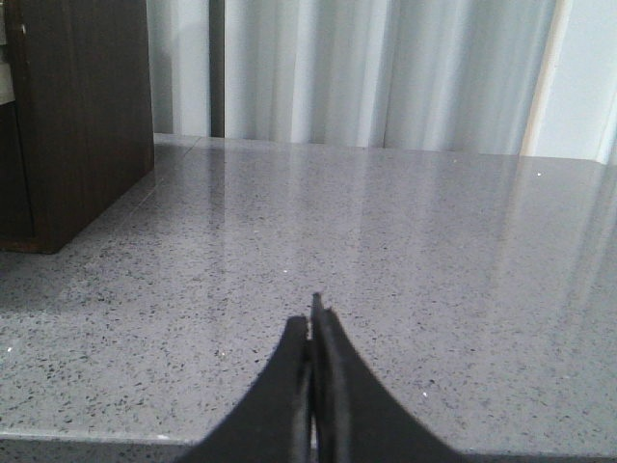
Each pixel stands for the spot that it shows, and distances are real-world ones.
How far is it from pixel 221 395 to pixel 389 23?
0.633 meters

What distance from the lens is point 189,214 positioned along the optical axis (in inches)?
18.10

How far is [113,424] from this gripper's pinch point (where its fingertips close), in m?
0.148

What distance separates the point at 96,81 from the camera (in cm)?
41.1

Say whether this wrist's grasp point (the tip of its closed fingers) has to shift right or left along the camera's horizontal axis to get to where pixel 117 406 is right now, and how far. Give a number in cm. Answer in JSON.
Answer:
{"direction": "left", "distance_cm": 9.3}

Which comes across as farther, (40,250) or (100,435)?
(40,250)

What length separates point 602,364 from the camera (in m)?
0.283

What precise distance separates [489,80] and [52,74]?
641 mm

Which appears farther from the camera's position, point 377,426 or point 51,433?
point 51,433

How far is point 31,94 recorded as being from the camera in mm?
319

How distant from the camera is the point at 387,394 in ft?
0.258

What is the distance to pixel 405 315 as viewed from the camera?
1.042ft

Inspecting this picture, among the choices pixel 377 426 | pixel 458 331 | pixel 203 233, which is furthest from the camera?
pixel 203 233

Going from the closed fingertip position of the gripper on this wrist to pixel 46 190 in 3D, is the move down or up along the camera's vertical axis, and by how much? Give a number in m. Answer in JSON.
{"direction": "up", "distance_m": 0.053}

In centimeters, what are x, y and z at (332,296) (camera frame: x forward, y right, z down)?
(33.4, 1.9, 5.4)

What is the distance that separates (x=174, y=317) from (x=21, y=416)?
97 millimetres

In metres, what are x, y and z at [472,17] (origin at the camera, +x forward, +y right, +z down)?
(0.718, 0.251, -0.303)

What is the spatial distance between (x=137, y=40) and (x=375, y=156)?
382mm

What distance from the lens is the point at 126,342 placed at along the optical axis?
272 millimetres

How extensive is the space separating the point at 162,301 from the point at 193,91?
1.715ft

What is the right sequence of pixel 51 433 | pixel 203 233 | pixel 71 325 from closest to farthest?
pixel 51 433, pixel 71 325, pixel 203 233

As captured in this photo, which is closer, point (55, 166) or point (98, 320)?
point (98, 320)

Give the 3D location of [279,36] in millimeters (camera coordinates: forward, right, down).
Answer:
(728, -40, -281)

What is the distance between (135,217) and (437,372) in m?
0.304

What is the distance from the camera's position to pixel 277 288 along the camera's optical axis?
33.9 centimetres

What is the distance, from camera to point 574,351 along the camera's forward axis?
0.961ft

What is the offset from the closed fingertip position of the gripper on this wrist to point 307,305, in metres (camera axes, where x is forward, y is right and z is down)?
(0.204, -0.002, 0.026)
